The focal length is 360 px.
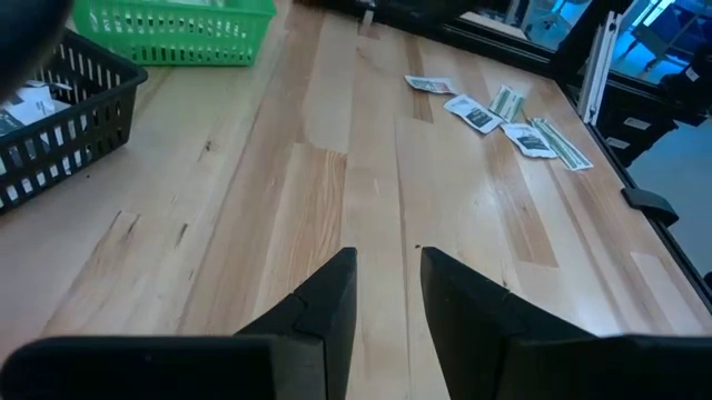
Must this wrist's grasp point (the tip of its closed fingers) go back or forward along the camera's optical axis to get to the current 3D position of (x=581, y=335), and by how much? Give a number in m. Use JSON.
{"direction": "back", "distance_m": 0.051}

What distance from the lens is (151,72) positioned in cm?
29.8

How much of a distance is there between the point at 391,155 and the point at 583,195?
21.0cm

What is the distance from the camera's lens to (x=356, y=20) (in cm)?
49.7

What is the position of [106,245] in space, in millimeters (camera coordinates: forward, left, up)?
(193, 136, -22)

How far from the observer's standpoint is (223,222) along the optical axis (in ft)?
0.734

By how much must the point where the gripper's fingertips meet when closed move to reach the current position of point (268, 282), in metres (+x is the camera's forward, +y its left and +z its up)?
(0.096, 0.061, -0.026)

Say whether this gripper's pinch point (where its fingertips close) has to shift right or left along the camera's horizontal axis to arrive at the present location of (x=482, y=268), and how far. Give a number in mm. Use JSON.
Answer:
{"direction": "right", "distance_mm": 79}

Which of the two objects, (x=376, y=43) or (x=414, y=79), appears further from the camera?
(x=376, y=43)

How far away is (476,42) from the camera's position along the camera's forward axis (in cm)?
52.9

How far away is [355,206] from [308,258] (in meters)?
0.060

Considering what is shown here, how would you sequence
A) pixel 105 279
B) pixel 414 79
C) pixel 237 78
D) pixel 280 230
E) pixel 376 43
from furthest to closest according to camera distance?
pixel 376 43, pixel 414 79, pixel 237 78, pixel 280 230, pixel 105 279

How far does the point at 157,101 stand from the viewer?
0.278 m

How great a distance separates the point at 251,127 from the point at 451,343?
0.825 feet

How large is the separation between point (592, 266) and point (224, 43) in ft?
1.198

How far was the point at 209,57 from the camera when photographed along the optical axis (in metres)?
0.316

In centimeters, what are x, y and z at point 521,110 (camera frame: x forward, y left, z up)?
(45.5, -20.7, 11.8)

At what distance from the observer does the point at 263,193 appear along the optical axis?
24.8 centimetres

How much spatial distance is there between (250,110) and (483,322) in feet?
0.925

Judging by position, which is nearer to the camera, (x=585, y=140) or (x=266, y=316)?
(x=266, y=316)

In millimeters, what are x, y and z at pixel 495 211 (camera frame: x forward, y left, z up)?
(307, -117, -7)

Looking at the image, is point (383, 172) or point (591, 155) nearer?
point (383, 172)

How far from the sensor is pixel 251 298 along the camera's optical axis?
0.646ft

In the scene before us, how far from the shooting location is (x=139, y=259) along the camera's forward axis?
19.3 centimetres

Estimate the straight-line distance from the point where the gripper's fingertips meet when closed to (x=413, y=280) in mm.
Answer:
133

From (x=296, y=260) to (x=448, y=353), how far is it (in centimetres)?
14.9

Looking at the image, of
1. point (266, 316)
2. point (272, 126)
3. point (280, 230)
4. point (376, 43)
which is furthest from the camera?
point (376, 43)
